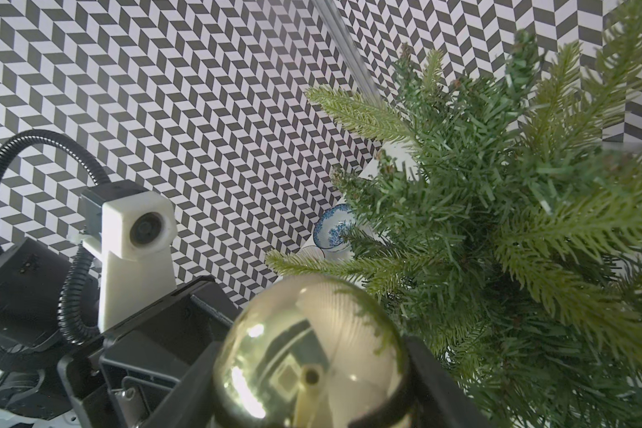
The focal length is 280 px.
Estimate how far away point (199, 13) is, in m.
0.59
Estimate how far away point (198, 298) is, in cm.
19.2
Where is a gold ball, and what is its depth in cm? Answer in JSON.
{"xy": [312, 365], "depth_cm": 6.5}
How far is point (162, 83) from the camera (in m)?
0.58
